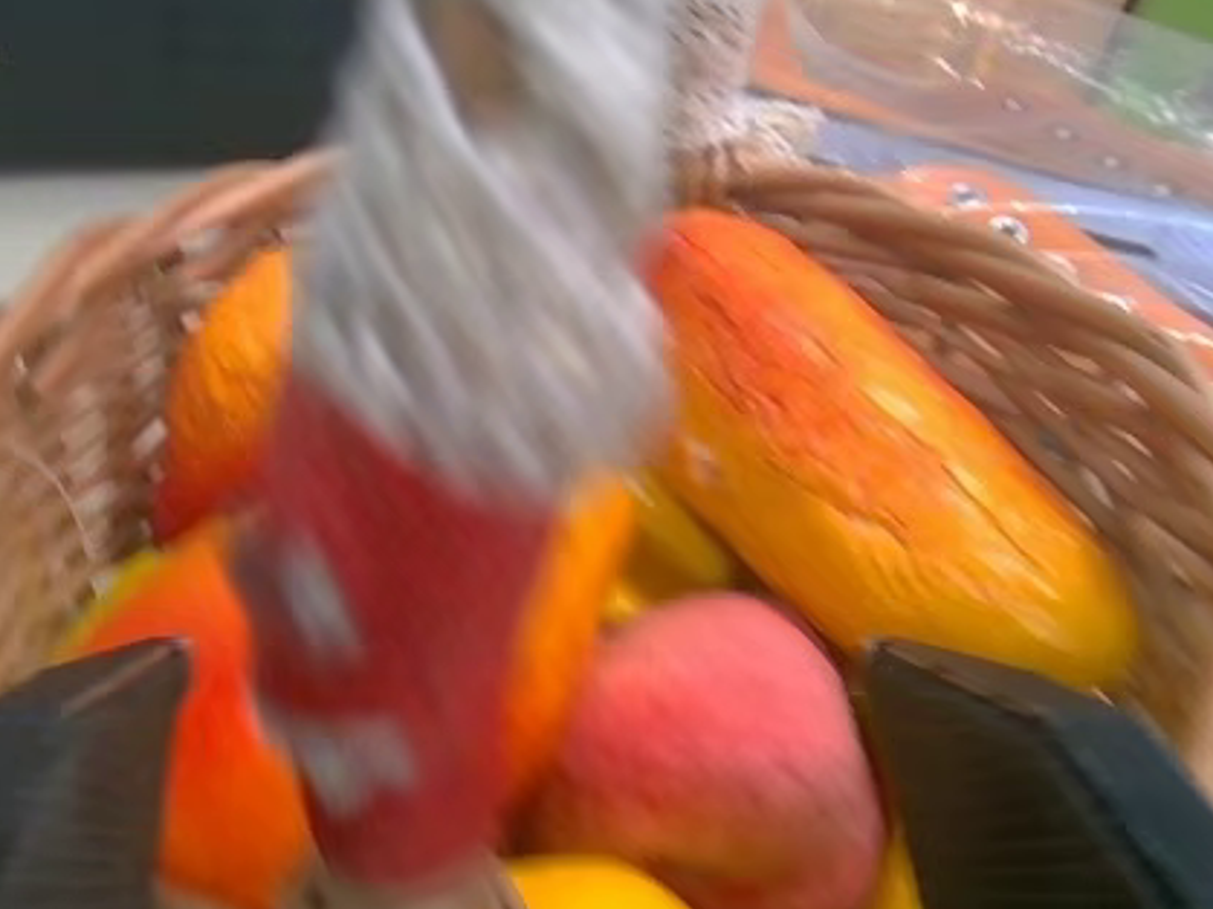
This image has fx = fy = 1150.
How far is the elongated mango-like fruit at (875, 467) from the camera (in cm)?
20.1
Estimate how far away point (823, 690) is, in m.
0.165
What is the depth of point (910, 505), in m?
0.181
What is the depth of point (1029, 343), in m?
0.206
